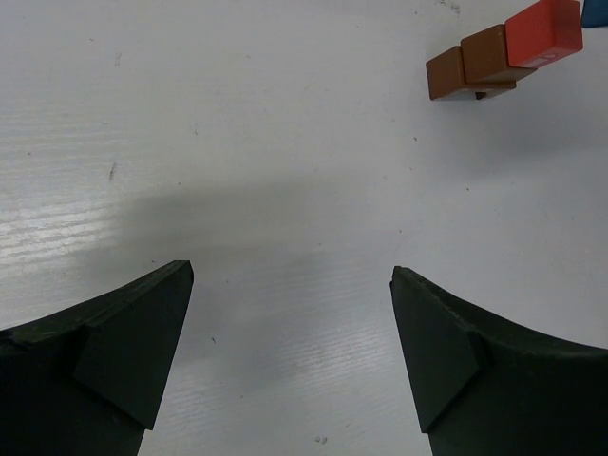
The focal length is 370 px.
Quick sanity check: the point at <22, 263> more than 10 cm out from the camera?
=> yes
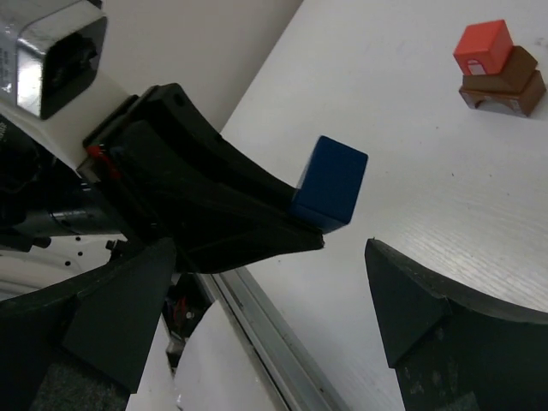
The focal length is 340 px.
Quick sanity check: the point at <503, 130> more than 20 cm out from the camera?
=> yes
